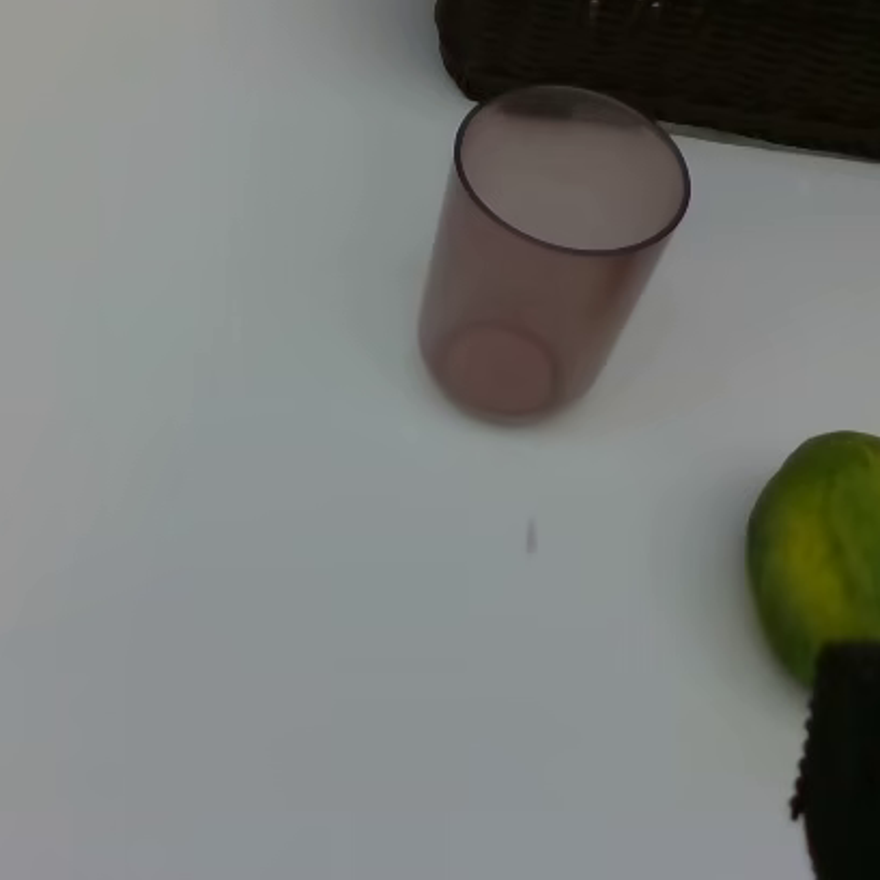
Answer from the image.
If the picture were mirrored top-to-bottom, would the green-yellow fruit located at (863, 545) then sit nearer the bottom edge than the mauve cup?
no
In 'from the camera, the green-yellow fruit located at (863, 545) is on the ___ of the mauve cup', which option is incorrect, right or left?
left
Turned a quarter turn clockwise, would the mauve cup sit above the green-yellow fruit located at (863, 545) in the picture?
yes
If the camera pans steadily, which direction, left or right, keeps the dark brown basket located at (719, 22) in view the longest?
right
